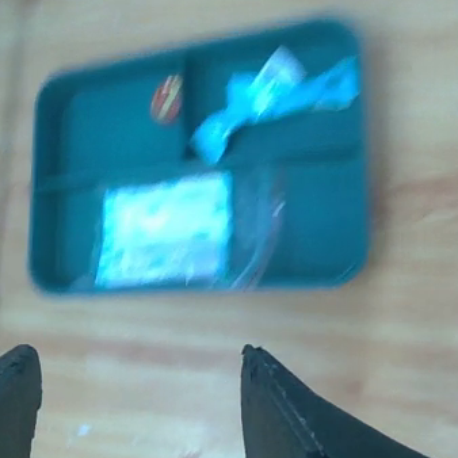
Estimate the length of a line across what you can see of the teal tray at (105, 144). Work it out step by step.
True span ≈ 21.7 cm
Opposite edges: (32, 161), (367, 151)
Span in pixels = √((367 − 32)² + (161 − 151)²) = 335 px
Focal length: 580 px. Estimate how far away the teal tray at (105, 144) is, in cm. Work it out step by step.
Distance = focal length × true span ÷ span in pixels = 580 × 21.7 ÷ 335 = 37.6 cm
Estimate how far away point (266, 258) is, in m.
0.329
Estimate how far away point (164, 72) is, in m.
0.382
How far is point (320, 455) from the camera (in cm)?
7.6
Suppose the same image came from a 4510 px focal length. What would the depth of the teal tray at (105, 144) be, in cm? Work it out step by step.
Distance = focal length × true span ÷ span in pixels = 4510 × 21.7 ÷ 335 = 292.1 cm
